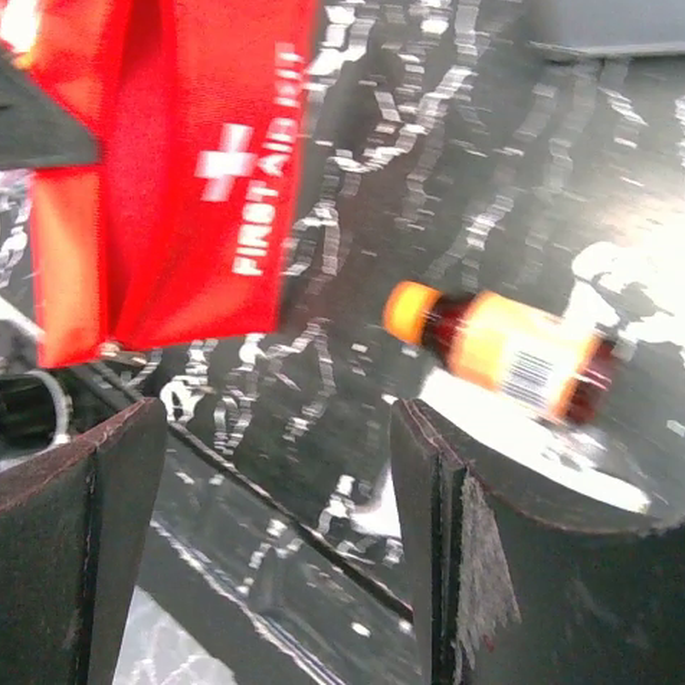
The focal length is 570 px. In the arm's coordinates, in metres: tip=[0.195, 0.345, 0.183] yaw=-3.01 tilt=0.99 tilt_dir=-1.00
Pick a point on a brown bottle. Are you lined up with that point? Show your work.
Brown bottle: at (497, 343)
Going straight down, the gripper lands at: (451, 374)
Gap right in the picture ~ 0.028 m
Gap up in the picture ~ 0.015 m
Picture right, in the arm's axes = (cos(yaw), sin(yaw)) = (cos(-3.01), sin(-3.01)) = (-0.991, -0.131)
Picture up, in the arm's axes = (-sin(yaw), cos(yaw)) = (0.131, -0.991)
Move = gap right * picture right + gap up * picture up = 0.028 * (-0.991, -0.131) + 0.015 * (0.131, -0.991) = (-0.026, -0.019) m
Target = tip + move = (0.195, 0.345) + (-0.026, -0.019) = (0.169, 0.326) m
Length of the move = sqrt((-0.026)**2 + (-0.019)**2) = 0.032 m
Lined up (within 0.02 m)? 0.032 >= 0.02, so no
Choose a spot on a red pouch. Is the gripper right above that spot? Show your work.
Red pouch: at (157, 242)
Going straight down, the gripper lands at: (451, 374)
Gap right in the picture ~ -0.099 m
Gap up in the picture ~ 0.059 m
Picture right, in the arm's axes = (cos(yaw), sin(yaw)) = (cos(-3.01), sin(-3.01)) = (-0.991, -0.131)
Picture up, in the arm's axes = (-sin(yaw), cos(yaw)) = (0.131, -0.991)
Move = gap right * picture right + gap up * picture up = -0.099 * (-0.991, -0.131) + 0.059 * (0.131, -0.991) = (0.106, -0.045) m
Target = tip + move = (0.195, 0.345) + (0.106, -0.045) = (0.301, 0.300) m
Length of the move = sqrt(0.106**2 + (-0.045)**2) = 0.115 m
Lined up (within 0.02 m)? 0.115 >= 0.02, so no
